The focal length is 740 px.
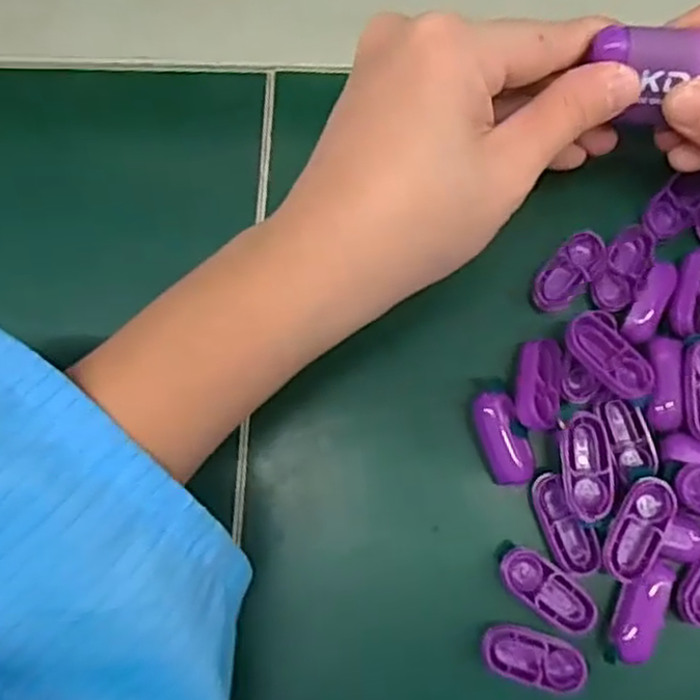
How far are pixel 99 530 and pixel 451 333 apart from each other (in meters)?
0.142

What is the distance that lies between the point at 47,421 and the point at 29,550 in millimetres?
32

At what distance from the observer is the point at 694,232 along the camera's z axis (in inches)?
10.64

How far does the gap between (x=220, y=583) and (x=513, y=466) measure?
3.99 inches

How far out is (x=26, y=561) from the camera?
200 millimetres

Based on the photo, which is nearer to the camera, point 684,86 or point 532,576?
point 684,86

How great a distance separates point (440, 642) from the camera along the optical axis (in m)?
0.265

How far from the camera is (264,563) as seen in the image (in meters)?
0.271

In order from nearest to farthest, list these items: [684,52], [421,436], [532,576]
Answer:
[684,52] → [532,576] → [421,436]

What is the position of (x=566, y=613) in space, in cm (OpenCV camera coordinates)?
(7.2, 8.7, 25.0)

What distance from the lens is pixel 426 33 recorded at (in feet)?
0.621

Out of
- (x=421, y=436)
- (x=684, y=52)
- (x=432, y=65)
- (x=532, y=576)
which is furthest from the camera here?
(x=421, y=436)

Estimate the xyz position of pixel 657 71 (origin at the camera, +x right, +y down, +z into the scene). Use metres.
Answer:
(0.094, -0.085, 0.213)

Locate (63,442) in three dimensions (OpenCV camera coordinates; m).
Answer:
(-0.074, 0.023, 0.200)

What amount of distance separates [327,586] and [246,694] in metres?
0.043

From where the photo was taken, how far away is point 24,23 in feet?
0.993

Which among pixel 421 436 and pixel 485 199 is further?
pixel 421 436

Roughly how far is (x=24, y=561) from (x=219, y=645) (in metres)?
0.062

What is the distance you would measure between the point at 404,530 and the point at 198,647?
0.083 metres

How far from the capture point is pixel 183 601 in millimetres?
217

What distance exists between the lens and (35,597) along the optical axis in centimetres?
20.4

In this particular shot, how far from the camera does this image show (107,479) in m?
0.202

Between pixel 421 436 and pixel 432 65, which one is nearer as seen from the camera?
pixel 432 65
